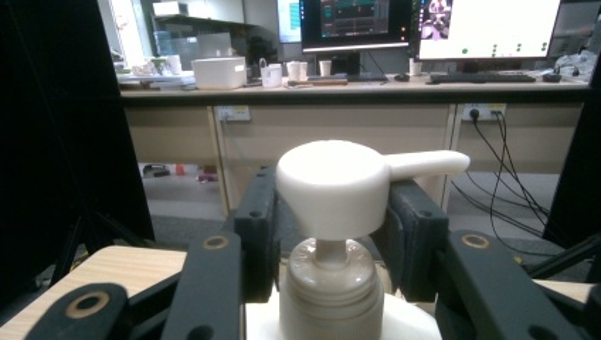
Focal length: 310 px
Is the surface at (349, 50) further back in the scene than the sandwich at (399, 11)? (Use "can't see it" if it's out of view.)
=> can't see it
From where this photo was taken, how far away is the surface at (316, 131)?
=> About 1.6 m
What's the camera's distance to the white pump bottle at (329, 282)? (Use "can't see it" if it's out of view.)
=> About 0.1 m
